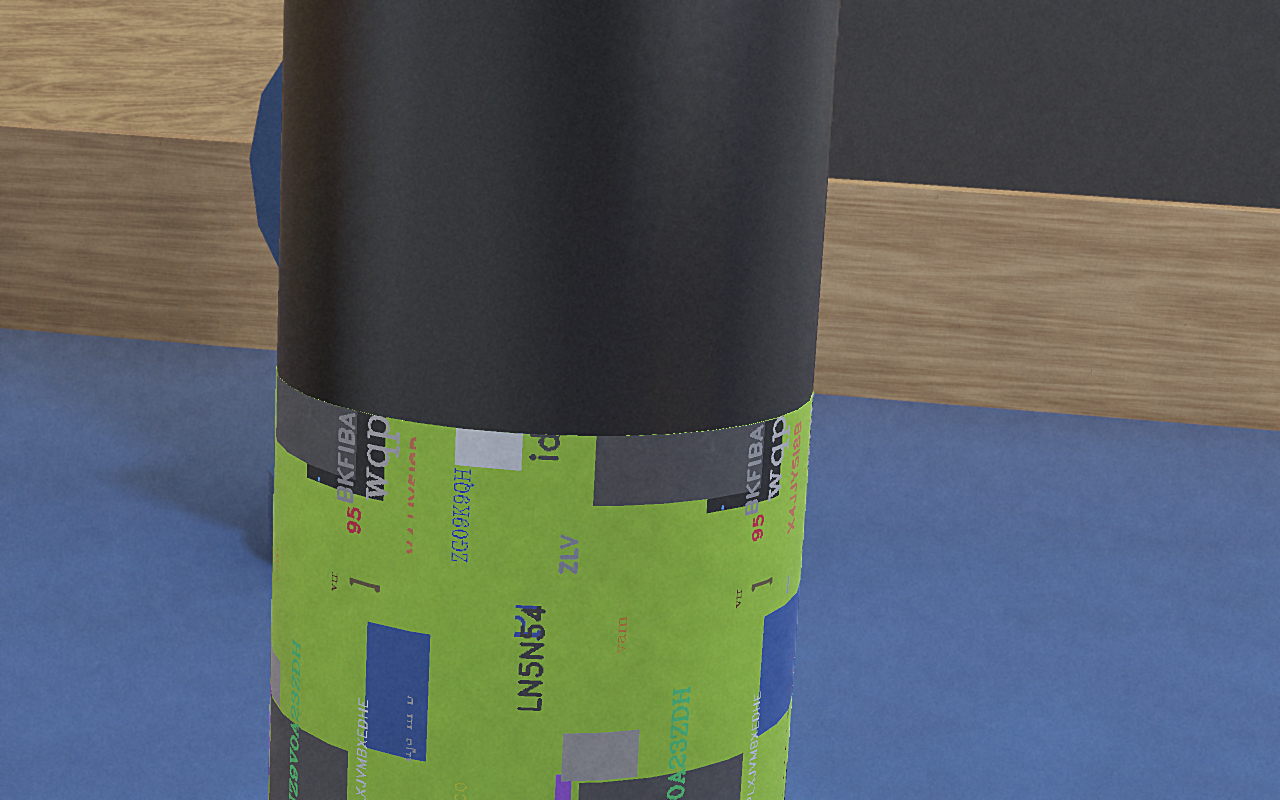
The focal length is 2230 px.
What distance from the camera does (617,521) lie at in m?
0.329

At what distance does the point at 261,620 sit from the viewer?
725 millimetres

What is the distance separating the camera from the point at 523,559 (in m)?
0.328

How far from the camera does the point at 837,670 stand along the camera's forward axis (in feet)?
2.320

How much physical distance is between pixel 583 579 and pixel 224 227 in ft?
2.816

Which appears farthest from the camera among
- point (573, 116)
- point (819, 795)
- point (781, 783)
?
point (819, 795)

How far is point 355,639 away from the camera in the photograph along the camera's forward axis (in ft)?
1.116

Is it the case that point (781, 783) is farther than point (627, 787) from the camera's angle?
Yes

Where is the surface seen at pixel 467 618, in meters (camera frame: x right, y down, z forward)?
(-0.026, 0.033, 0.331)

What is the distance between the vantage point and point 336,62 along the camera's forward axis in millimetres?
327

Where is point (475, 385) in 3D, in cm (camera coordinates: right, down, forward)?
(-2.4, -0.2, 32.4)

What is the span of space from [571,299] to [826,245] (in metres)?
0.801

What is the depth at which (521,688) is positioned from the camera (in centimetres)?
33.3

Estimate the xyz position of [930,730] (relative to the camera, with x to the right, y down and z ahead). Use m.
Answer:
(0.086, 0.098, 0.658)

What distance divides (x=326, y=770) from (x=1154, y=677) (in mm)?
428

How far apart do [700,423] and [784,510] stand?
2.8 centimetres

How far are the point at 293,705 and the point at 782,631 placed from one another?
79 mm

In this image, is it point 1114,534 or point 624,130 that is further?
point 1114,534

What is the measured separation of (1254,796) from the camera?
62.0 cm

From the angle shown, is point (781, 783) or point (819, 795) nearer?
point (781, 783)

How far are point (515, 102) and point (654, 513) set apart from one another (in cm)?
6.4

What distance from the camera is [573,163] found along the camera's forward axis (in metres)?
0.316

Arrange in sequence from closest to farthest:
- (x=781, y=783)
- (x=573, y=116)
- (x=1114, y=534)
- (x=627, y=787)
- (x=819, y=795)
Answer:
(x=573, y=116) < (x=627, y=787) < (x=781, y=783) < (x=819, y=795) < (x=1114, y=534)
